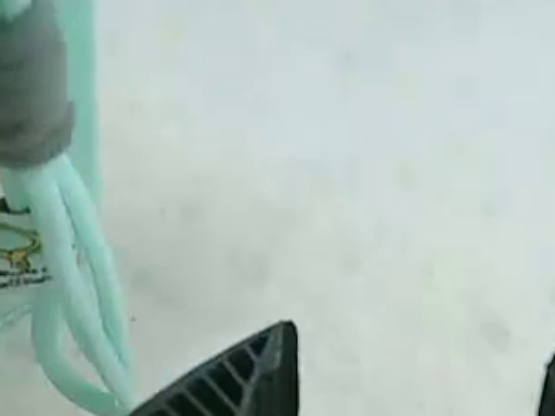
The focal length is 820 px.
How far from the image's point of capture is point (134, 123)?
1.098ft

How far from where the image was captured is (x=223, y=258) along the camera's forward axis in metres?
0.307

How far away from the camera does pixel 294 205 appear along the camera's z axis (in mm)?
319

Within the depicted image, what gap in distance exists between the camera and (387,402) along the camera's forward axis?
28.3 centimetres

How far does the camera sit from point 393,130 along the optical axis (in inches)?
13.31

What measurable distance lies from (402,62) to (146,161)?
4.65 inches

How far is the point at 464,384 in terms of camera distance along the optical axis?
28.7 cm

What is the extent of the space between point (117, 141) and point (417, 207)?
12.0cm

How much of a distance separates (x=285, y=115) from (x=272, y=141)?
0.014 metres

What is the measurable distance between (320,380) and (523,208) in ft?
0.357

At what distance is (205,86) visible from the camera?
1.132ft

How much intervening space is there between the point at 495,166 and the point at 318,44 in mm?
94

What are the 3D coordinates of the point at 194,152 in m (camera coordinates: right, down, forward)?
(-0.033, -0.022, 0.329)

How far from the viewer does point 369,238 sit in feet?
1.028

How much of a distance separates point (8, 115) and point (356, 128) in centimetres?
20.5

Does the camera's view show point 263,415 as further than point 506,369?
No

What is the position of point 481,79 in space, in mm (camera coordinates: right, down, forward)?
(89, -56, 353)

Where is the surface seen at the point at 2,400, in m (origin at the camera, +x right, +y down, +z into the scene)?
(-0.090, 0.063, 0.280)

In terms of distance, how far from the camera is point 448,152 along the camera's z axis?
0.334 m
